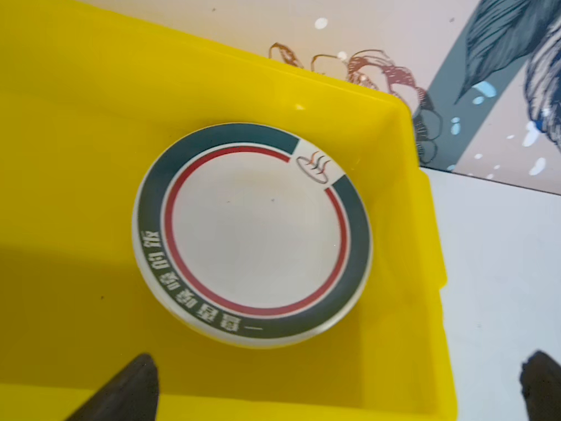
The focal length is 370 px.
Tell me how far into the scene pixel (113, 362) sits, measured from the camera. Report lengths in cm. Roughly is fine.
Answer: 27 cm
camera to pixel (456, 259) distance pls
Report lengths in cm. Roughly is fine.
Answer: 37 cm
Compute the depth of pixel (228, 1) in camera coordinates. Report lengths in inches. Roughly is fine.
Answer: 12 in
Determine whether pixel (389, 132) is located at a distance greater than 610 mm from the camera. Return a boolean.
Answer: False
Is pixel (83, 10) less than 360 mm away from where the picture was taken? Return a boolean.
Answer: True
